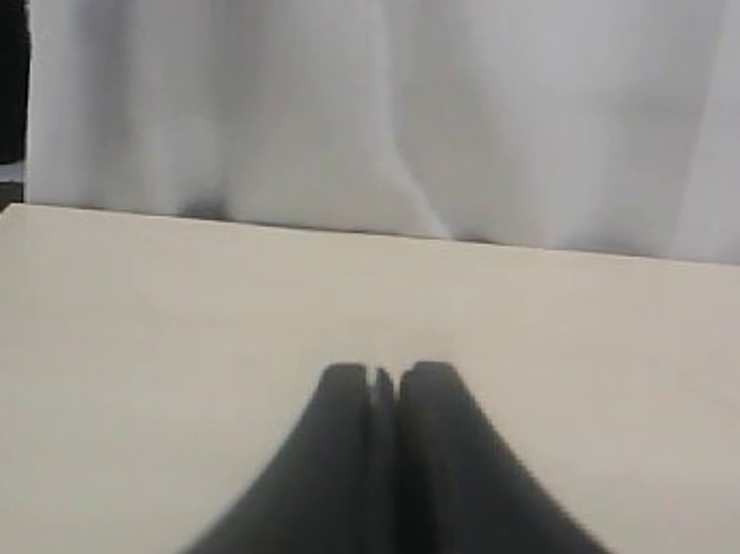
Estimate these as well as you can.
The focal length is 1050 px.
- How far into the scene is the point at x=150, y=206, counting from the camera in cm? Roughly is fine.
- 71 cm
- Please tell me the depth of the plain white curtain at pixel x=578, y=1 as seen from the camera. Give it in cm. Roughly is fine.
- 63 cm
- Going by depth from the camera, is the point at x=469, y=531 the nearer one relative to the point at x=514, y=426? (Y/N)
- Y
